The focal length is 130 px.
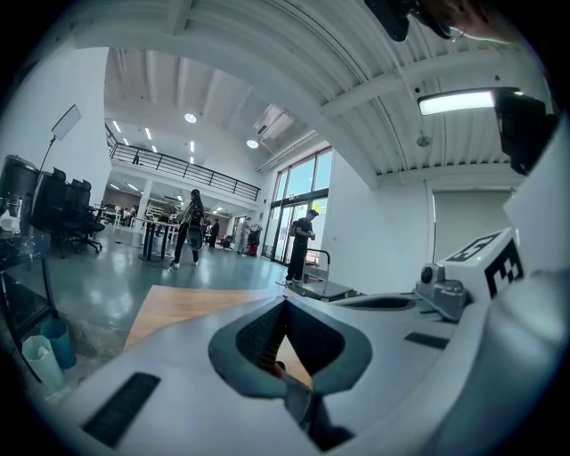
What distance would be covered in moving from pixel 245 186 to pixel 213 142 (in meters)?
2.843

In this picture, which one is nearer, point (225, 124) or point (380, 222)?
point (380, 222)

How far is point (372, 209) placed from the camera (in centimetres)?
267.5

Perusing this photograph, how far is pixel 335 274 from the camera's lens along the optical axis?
304.8cm

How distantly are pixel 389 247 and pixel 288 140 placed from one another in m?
5.689

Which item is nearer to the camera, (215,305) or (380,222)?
(215,305)

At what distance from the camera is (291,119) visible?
418.0 cm

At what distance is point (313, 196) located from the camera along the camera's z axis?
4.449 m

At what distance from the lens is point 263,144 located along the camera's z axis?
574.2 centimetres

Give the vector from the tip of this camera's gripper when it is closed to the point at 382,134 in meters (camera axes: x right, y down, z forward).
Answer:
(1.491, -1.508, 1.399)

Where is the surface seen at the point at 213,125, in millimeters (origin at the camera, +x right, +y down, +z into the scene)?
(-3416, -5061, 5079)

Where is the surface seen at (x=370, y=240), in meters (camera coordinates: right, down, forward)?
(1.860, 0.250, 2.604)

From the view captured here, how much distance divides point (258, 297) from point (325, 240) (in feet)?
9.692

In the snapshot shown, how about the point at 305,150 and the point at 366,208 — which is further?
the point at 305,150

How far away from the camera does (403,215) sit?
2.135m

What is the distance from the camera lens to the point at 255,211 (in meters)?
7.199

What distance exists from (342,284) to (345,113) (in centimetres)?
327.5

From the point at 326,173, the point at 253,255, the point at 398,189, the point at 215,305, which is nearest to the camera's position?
the point at 215,305

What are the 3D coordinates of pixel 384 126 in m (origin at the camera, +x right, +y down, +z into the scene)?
(1.439, -1.487, 1.367)

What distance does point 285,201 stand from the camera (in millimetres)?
5746

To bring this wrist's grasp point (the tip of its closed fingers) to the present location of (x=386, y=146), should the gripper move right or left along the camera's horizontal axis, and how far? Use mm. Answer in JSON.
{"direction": "right", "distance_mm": 1703}

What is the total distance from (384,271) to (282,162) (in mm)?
5834

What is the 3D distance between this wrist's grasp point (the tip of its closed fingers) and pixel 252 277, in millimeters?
3318

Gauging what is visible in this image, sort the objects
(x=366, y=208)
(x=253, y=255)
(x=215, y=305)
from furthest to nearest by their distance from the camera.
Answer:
(x=253, y=255), (x=366, y=208), (x=215, y=305)

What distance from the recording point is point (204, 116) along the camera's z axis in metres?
4.482

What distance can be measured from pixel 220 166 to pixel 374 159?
265.77 inches

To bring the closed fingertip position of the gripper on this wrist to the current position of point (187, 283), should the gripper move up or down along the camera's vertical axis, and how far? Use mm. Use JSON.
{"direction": "down", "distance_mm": 850}
